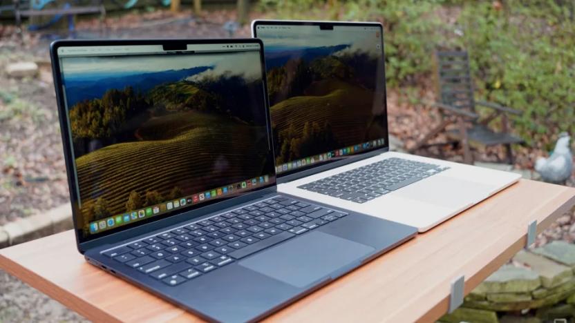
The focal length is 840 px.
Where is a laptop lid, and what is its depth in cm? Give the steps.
Position in the image: (159, 128)
Edge pixels: (66, 153), (265, 101)
Size in pixels = √((265 − 66)² + (153 − 101)²) = 206 px
Physical size ≈ 23.1 cm
Depth = focal length × physical size / size in pixels = 840 × 23.1 / 206 = 94.2 cm
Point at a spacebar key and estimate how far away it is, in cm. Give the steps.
Position in the image: (260, 245)
Edge pixels: (230, 256), (295, 235)
Size in pixels = √((295 − 230)² + (256 − 235)²) = 68 px
Physical size ≈ 7.3 cm
Depth = focal length × physical size / size in pixels = 840 × 7.3 / 68 = 90.2 cm
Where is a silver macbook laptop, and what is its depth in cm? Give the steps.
Position in the image: (354, 128)
Edge pixels: (252, 23), (441, 221)
Size in pixels = √((441 − 252)² + (221 − 23)²) = 274 px
Physical size ≈ 37.4 cm
Depth = focal length × physical size / size in pixels = 840 × 37.4 / 274 = 114.7 cm
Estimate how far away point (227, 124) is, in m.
1.017
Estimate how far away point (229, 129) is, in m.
1.019
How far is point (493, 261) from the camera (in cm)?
91.3
